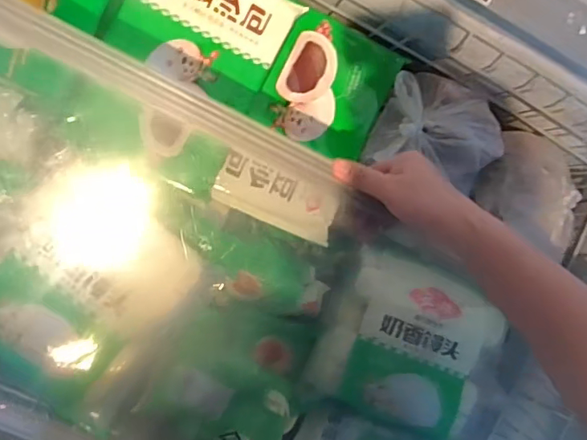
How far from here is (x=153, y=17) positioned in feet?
2.202

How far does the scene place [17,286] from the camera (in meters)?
0.582

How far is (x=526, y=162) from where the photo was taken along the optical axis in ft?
2.560

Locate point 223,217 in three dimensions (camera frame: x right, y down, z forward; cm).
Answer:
(-10.1, -0.3, 72.4)

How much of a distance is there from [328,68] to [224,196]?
232 mm

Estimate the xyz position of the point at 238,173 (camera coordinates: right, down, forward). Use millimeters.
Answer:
(-79, -62, 719)

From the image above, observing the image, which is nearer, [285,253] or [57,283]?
[57,283]

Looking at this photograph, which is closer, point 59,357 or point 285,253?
point 59,357

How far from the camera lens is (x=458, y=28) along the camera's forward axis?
2.328ft

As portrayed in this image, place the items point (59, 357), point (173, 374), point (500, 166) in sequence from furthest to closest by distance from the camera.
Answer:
point (500, 166), point (173, 374), point (59, 357)

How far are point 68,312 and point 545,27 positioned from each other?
61.7 centimetres

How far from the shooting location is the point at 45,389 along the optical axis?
0.577m

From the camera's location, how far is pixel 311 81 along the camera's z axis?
74.4 centimetres

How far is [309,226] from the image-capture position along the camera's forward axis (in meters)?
0.748

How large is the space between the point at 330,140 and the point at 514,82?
274mm

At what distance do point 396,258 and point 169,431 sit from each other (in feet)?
1.278

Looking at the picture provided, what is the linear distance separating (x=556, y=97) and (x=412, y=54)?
205mm

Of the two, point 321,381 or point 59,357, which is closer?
point 59,357

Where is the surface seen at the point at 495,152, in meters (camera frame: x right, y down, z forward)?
(0.272, -0.091, 0.751)

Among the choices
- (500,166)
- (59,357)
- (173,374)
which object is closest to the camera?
(59,357)

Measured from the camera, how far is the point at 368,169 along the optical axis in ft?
1.596

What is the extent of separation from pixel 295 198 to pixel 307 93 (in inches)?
5.85

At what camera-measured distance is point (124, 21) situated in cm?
66.0
